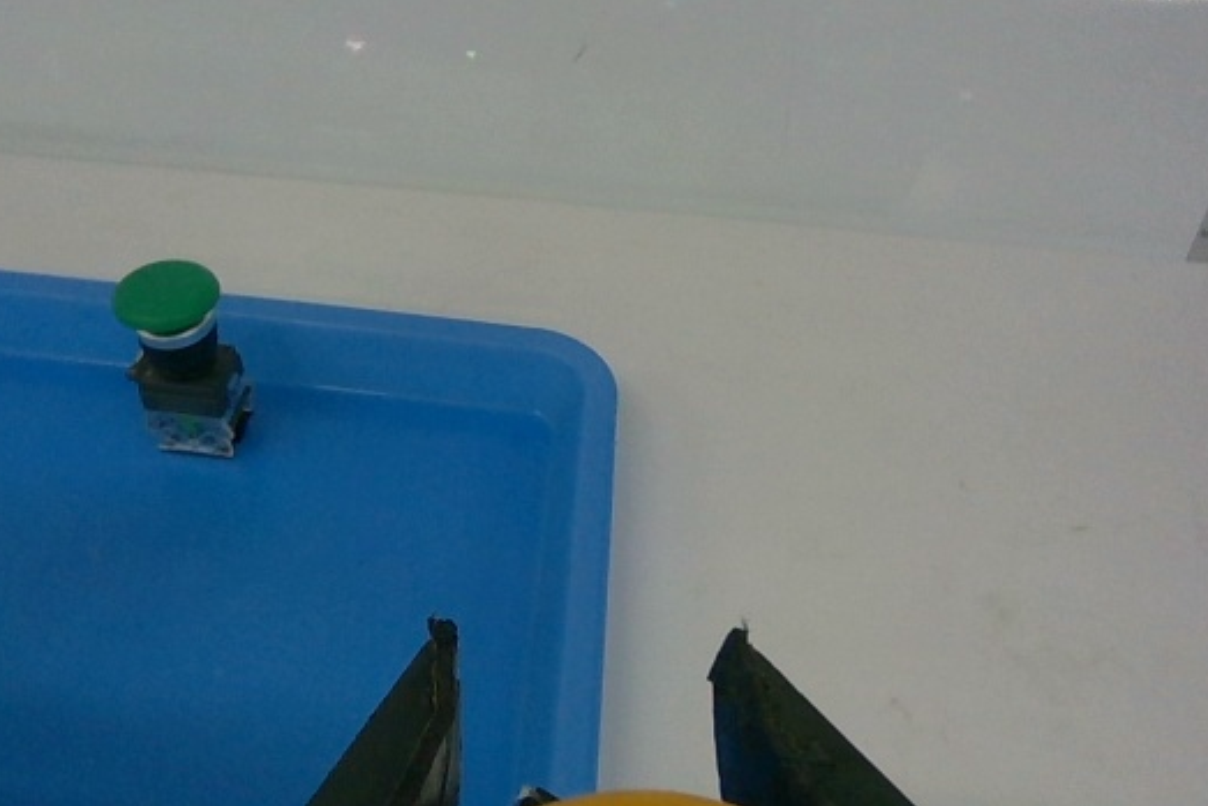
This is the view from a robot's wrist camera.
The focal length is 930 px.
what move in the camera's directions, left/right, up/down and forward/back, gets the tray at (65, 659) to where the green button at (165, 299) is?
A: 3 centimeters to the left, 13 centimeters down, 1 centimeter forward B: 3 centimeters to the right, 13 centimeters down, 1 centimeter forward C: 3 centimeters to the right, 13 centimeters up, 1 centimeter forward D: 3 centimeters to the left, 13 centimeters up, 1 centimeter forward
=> C
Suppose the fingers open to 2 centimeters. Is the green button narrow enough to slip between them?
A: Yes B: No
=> B
